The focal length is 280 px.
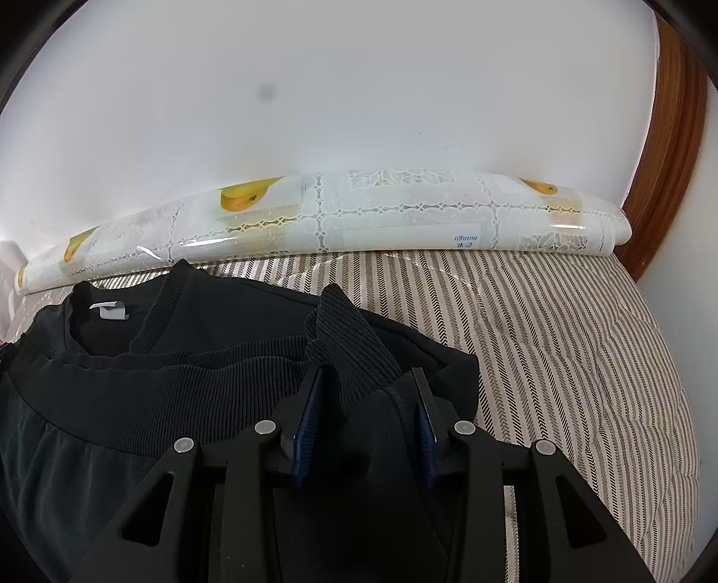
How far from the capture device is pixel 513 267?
19.5cm

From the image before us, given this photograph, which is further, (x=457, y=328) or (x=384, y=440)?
(x=457, y=328)

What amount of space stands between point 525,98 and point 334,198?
0.181m

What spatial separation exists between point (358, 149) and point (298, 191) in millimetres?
56

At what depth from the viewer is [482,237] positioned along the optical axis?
18.7 cm

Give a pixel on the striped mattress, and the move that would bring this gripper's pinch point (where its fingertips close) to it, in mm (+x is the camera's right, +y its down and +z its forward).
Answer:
[561, 323], offset (139, -23, 28)

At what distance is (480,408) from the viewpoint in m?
0.130

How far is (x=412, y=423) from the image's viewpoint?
0.298 ft

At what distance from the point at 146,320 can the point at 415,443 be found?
0.574 ft

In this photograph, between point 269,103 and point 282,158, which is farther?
point 282,158

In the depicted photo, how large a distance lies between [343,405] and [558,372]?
0.132m

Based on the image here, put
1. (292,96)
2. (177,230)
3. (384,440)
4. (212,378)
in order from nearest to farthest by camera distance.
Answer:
(384,440), (212,378), (292,96), (177,230)

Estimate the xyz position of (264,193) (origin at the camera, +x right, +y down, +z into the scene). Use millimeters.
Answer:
(-75, -84, 191)

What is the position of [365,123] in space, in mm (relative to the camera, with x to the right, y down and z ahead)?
(2, -132, 171)

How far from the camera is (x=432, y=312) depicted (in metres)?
0.171

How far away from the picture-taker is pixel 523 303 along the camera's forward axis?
0.171 meters

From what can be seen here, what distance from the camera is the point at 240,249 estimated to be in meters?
0.189

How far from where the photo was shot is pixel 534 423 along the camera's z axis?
119 mm

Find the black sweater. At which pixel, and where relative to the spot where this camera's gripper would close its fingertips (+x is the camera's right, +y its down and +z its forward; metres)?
(216, 341), offset (-0.085, -0.015, 0.014)
